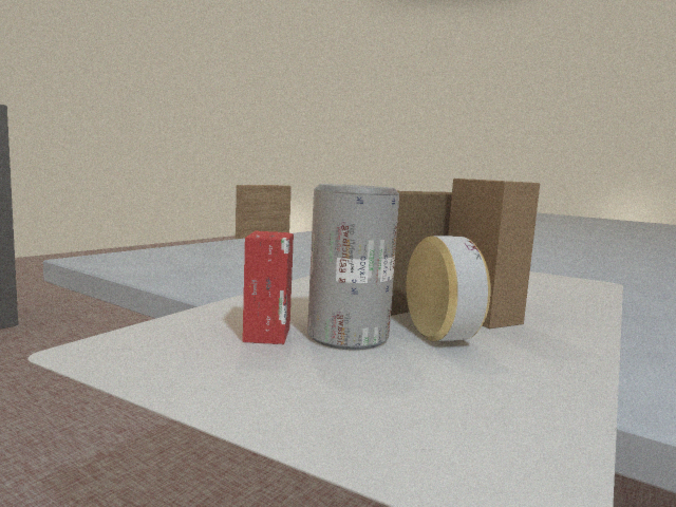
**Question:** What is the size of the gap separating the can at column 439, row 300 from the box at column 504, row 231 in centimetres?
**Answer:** Approximately 3.4 cm.

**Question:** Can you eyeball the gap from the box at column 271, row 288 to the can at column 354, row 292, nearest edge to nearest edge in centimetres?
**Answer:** Approximately 1.6 cm.

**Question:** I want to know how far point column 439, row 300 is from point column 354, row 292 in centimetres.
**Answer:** Approximately 6.9 cm.

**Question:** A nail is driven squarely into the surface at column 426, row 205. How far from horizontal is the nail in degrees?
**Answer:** Approximately 0°.

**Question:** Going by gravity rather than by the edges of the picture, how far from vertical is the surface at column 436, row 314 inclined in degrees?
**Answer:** Approximately 0°.

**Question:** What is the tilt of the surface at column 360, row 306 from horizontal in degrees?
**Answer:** Approximately 90°.

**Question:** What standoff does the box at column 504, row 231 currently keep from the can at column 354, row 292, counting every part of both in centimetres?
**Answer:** Approximately 10.0 cm.

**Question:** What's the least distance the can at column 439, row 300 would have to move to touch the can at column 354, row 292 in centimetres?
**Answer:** Approximately 2.7 cm.

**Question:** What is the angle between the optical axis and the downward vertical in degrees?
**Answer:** Approximately 81°.

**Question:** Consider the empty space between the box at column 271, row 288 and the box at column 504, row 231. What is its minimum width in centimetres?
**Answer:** Approximately 16.9 cm.

